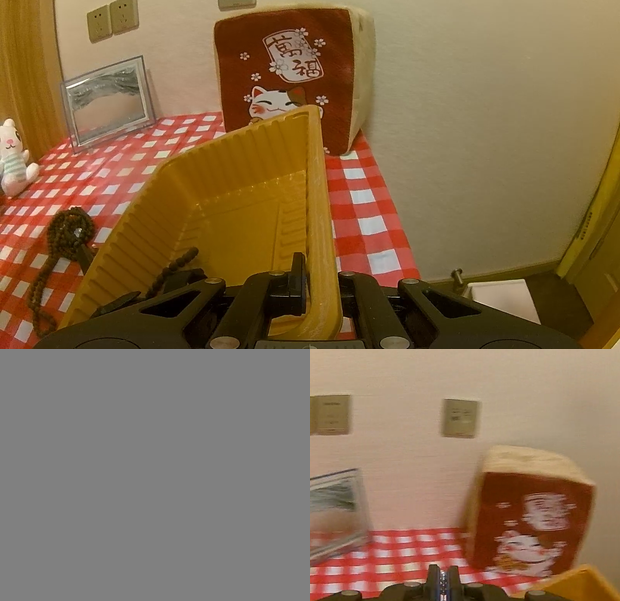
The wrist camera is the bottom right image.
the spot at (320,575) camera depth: 48 centimeters
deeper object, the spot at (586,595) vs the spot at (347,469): the spot at (347,469)
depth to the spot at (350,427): 59 centimeters
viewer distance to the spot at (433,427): 64 centimeters
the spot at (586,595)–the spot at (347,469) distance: 53 centimeters
